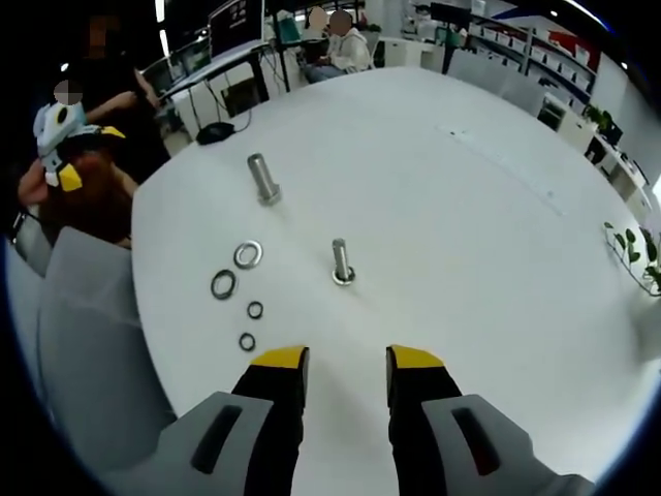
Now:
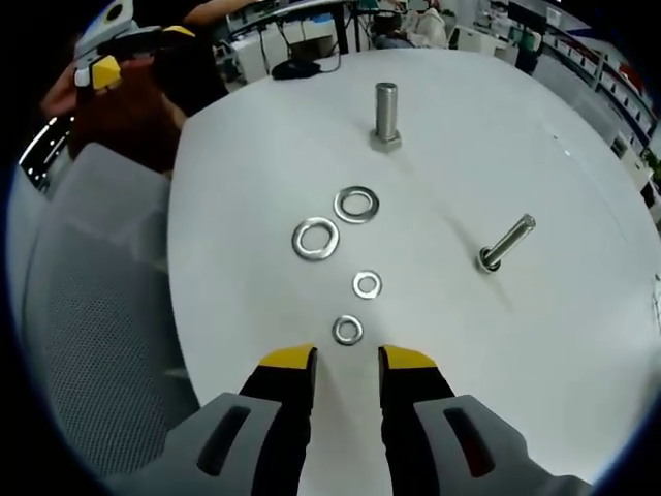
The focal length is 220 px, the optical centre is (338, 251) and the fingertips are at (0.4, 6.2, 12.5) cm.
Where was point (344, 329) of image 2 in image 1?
[245, 342]
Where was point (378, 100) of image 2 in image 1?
[252, 169]
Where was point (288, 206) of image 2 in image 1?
[203, 260]
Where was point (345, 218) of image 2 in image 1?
[241, 266]
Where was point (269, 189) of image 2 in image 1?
[194, 251]
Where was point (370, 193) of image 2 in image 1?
[256, 245]
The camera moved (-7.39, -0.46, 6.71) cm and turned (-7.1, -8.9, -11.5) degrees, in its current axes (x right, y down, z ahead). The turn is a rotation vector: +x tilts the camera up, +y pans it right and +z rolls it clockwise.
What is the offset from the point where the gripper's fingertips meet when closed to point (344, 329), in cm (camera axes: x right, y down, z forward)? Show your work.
In image 1: (245, 342)
Lens distortion: too large to triangulate
Depth by eye ≈ 13.3 cm
Right of the camera ≈ 0.4 cm
Down from the camera ≈ 4.9 cm
Offset = (right, down, depth) - fingertips = (0.4, 4.9, 13.3) - (0.4, 6.2, 12.5) = (0.0, -1.3, 0.8) cm
Is that point where the fingertips would close? maybe
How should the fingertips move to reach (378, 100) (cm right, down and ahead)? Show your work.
In image 1: (252, 169)
Lens distortion: too large to triangulate
Depth by eye ≈ 15.3 cm
Right of the camera ≈ 3.4 cm
Down from the camera ≈ -12.9 cm
Offset = (right, down, depth) - fingertips = (3.4, -12.9, 15.3) - (0.4, 6.2, 12.5) = (3.0, -19.1, 2.8) cm
Is that point where the fingertips would close? no
